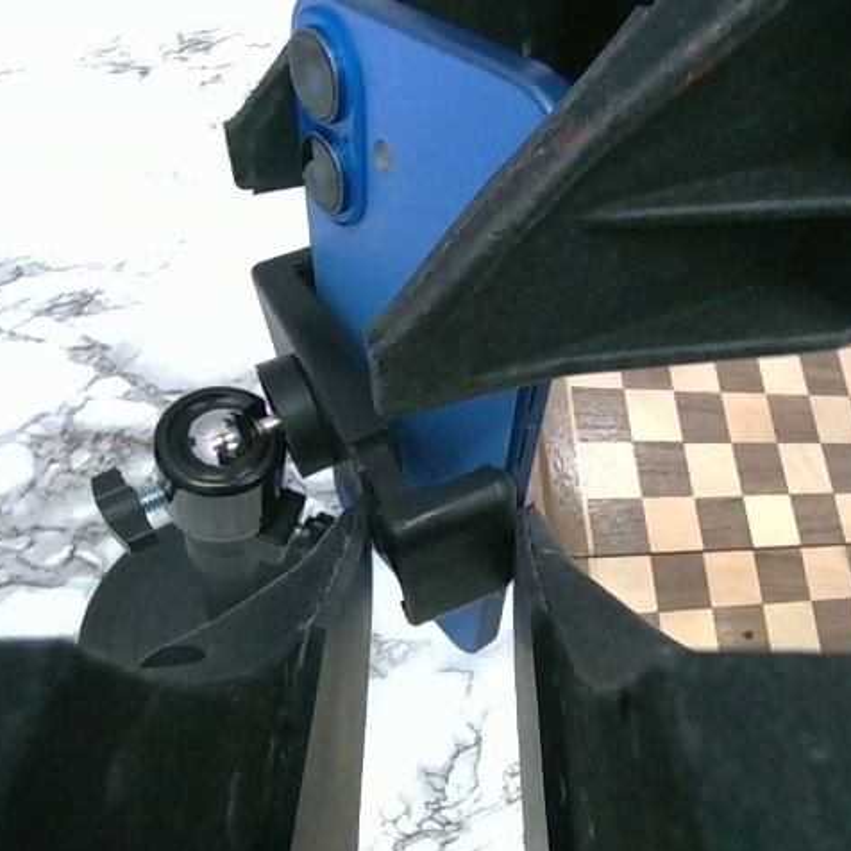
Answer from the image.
Q1. Pretend the robot grabs the blue-edged phone @ column 415, row 106 and brings it to the chessboard @ column 789, row 505. Does the gripper carry it left or right in the frame?
A1. right

Q2. Taking the blue-edged phone @ column 415, row 106 as the reference, is the chessboard @ column 789, row 505 closer or farther from the camera's point of view?
A2. farther

Q3. Toward the chessboard @ column 789, row 505, does the blue-edged phone @ column 415, row 106 need to move up or down in the image?
A3. down

